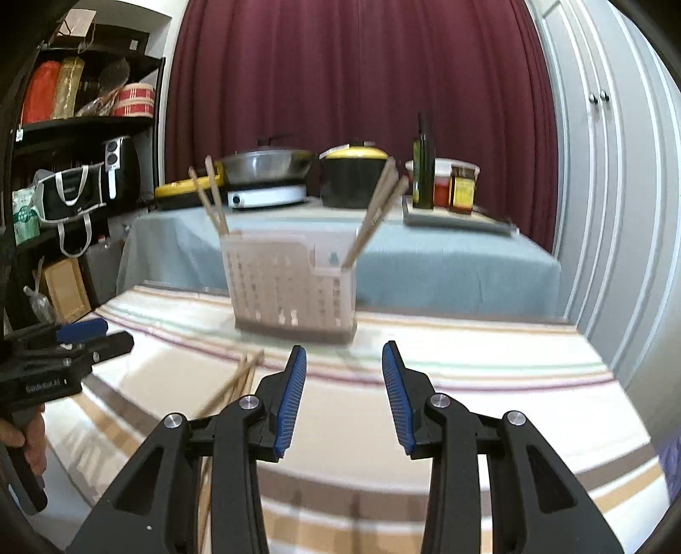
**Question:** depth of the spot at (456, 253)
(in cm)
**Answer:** about 49.9 cm

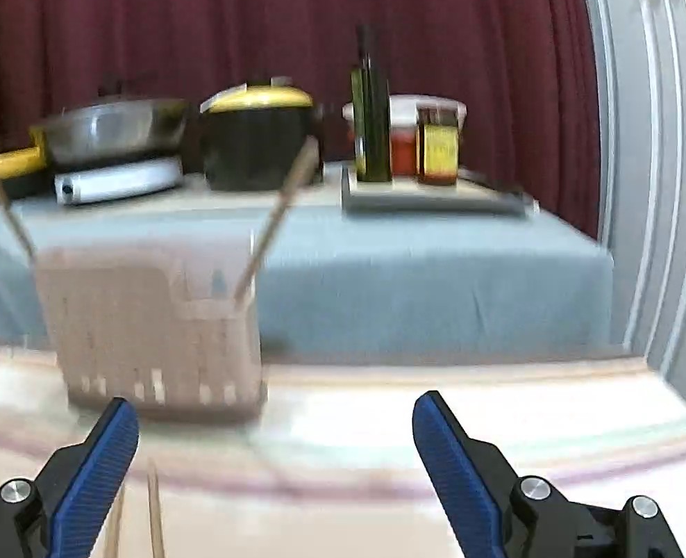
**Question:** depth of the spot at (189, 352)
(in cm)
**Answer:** about 29.4 cm

